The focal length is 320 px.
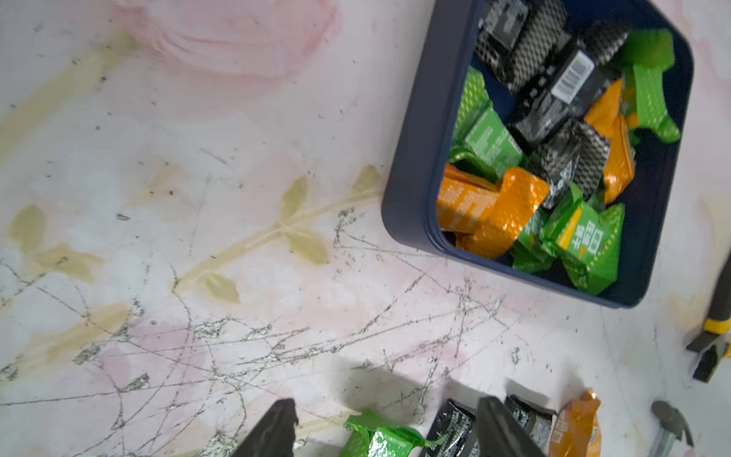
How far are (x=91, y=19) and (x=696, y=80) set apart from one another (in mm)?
506

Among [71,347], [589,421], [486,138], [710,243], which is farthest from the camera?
[710,243]

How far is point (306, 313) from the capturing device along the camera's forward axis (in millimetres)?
192

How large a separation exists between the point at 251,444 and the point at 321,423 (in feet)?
0.45

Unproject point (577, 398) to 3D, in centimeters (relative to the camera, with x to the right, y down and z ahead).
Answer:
(18.9, 14.2, 26.8)

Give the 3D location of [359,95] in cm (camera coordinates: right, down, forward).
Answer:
(-0.3, -7.6, 19.7)

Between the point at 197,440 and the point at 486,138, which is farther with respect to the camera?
the point at 486,138

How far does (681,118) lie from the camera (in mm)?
217

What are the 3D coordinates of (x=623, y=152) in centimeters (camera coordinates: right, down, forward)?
(18.0, -4.9, 21.1)

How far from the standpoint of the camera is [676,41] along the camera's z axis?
212mm

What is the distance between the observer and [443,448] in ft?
0.69

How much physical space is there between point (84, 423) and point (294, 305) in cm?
10.7

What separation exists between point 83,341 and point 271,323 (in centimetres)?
8.3

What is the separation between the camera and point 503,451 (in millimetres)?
72

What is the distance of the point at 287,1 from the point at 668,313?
438 millimetres

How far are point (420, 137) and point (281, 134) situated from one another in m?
0.08

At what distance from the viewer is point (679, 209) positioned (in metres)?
0.32

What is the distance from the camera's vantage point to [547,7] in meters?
0.21

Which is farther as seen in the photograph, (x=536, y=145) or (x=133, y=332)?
(x=536, y=145)

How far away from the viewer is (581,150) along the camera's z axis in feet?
0.69

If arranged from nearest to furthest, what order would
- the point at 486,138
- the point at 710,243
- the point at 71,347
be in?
the point at 71,347 < the point at 486,138 < the point at 710,243

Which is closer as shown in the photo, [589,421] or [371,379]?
[371,379]

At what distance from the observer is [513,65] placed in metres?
0.21
